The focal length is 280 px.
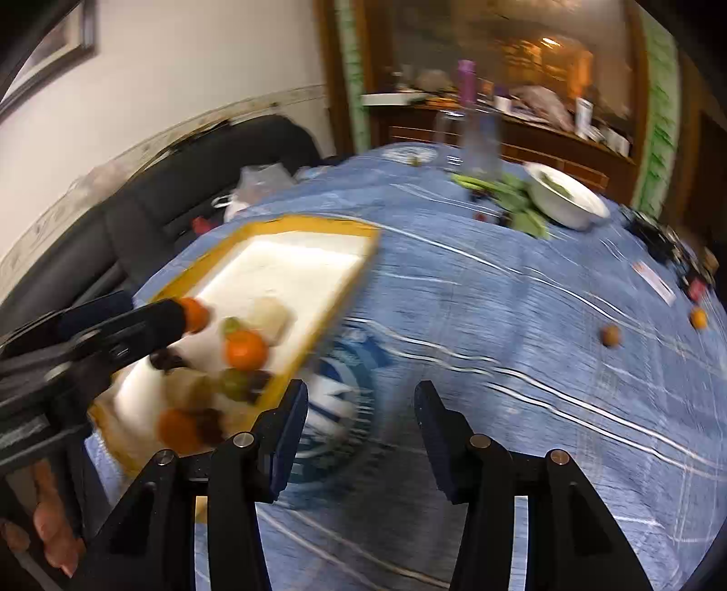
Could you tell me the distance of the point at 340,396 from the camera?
192mm

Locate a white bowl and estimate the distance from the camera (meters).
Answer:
[568, 200], 0.275 meters

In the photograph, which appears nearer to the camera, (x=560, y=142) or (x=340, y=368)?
(x=340, y=368)

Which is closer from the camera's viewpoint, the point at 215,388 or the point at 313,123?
the point at 215,388

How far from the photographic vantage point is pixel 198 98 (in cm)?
82.2

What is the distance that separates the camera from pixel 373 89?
1.016 metres

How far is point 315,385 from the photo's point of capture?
0.659ft

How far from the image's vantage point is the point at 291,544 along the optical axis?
120 mm

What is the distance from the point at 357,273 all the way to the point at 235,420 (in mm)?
149

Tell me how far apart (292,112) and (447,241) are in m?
1.505

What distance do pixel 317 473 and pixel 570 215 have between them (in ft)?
1.419

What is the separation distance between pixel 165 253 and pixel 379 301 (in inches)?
35.41

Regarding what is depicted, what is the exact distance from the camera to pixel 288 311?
23.8 cm

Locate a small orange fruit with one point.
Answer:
(699, 318)

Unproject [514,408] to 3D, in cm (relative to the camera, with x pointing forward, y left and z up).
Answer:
(16.7, -11.0, -6.7)

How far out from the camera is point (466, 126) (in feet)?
1.228

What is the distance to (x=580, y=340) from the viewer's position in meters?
0.195

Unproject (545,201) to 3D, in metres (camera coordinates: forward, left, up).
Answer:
(0.319, -0.273, 0.165)
